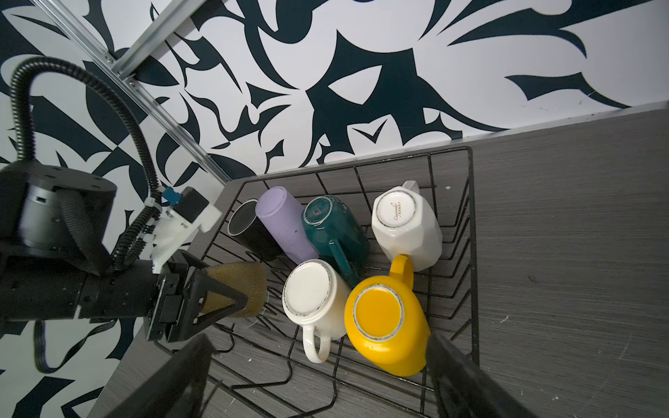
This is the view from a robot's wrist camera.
Looking at this photo, what's the depth of the point at <132, 249>, in m?

About 0.229 meters.

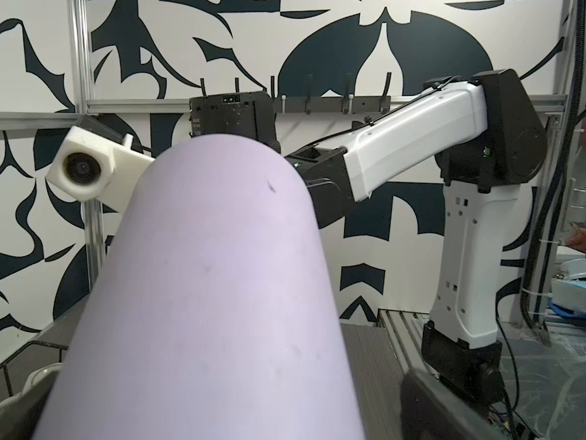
Looking at this photo, what's the depth of the point at <566, 279>, in m?

About 0.911 meters.

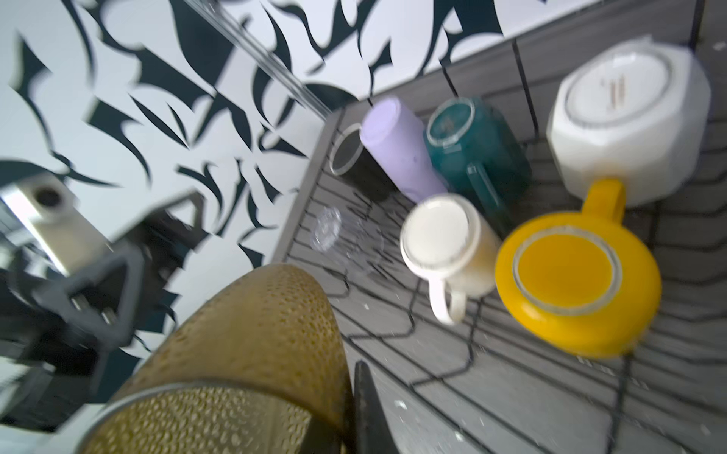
Looking at this photo, what's the depth of the point at <649, 263>, in m?

About 0.137 meters.

